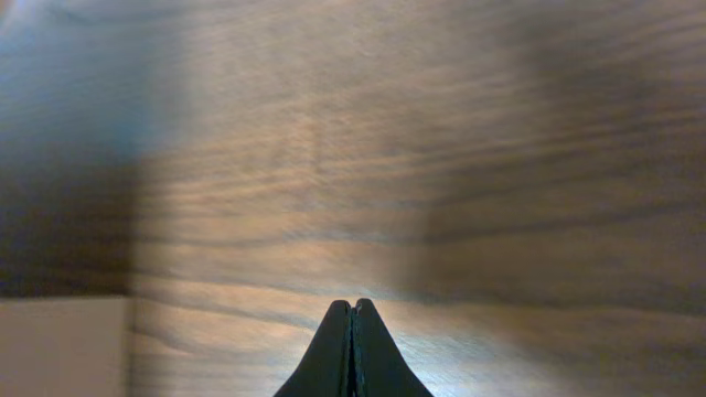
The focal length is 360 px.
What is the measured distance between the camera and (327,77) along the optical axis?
18.6cm

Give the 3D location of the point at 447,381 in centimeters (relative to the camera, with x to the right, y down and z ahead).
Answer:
(3.8, 7.3, 14.0)

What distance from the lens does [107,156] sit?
0.22 metres

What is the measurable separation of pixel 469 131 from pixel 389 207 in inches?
1.92

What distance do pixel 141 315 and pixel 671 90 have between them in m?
0.26

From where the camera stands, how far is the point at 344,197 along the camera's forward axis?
169mm

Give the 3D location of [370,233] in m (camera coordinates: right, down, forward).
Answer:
(0.009, 0.016, 0.162)

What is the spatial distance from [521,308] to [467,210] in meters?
0.04

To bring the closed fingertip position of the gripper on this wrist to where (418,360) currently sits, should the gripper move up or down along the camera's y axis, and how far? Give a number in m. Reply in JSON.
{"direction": "down", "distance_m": 0.031}

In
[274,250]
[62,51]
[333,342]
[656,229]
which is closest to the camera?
[333,342]

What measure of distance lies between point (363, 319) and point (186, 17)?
9.10 inches

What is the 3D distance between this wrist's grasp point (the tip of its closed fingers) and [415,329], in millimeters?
63

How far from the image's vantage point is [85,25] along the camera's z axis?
0.845ft

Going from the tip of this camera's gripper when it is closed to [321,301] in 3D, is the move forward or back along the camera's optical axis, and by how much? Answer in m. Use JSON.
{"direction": "forward", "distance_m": 0.067}

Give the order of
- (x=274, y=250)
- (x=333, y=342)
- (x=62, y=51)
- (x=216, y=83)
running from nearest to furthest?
(x=333, y=342), (x=274, y=250), (x=216, y=83), (x=62, y=51)

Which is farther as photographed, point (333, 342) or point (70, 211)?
point (70, 211)

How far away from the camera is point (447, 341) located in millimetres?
143

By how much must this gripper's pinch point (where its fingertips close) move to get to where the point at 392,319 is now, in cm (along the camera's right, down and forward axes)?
(1.8, 1.7, 5.6)

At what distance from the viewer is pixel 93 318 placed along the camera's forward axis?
18.3 centimetres

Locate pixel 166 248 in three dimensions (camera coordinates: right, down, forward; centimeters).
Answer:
(-10.0, 2.8, 19.4)

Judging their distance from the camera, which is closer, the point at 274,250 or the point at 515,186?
the point at 515,186

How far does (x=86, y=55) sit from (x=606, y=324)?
13.27 inches

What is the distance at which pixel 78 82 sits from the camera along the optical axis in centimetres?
24.6

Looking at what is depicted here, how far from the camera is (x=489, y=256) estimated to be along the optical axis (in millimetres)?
145

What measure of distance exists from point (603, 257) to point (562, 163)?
0.04 m

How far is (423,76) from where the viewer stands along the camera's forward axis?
17.1 centimetres

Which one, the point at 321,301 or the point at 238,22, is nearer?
the point at 321,301
